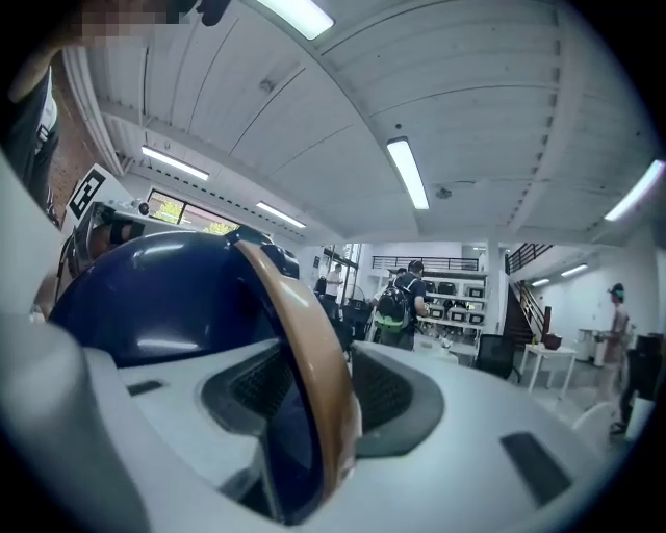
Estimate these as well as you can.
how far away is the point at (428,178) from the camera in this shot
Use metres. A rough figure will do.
Approximately 1.7 meters.
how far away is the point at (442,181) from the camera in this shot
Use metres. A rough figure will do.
Approximately 1.6 meters.
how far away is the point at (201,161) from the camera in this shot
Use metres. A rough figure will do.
Approximately 1.8 meters.
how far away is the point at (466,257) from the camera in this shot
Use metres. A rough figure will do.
Approximately 5.9 meters.
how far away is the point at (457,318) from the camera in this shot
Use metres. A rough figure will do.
Approximately 2.0 meters.
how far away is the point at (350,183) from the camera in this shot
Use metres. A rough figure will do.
Approximately 2.2 meters.
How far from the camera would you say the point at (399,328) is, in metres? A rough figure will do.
Approximately 1.3 meters.
